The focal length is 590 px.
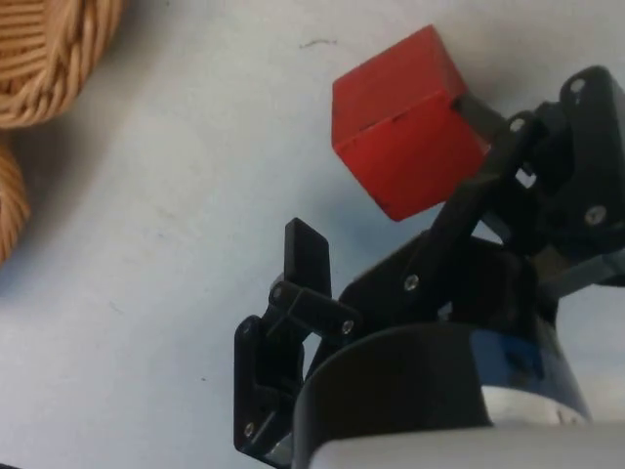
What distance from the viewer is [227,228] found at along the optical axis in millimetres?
332

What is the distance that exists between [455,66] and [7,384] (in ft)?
1.340

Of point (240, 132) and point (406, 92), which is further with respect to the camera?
point (240, 132)

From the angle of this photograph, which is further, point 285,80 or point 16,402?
point 16,402

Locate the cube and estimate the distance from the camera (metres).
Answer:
(405, 122), 0.215 metres

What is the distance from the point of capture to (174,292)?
1.232 ft

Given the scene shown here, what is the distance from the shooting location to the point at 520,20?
24.2 centimetres

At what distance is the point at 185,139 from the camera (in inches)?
11.41

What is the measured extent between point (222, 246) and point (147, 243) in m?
0.043

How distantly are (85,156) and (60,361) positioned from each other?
202 millimetres

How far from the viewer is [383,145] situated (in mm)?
223

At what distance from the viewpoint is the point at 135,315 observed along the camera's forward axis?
15.51 inches

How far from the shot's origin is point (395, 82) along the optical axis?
227 millimetres

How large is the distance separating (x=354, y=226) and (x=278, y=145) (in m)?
0.067

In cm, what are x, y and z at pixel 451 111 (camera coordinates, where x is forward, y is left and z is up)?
(21.0, -4.8, 4.7)

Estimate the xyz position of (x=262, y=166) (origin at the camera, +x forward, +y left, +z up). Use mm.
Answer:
(300, 26, 40)

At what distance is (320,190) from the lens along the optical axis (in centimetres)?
31.0

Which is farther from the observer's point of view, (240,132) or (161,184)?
(161,184)
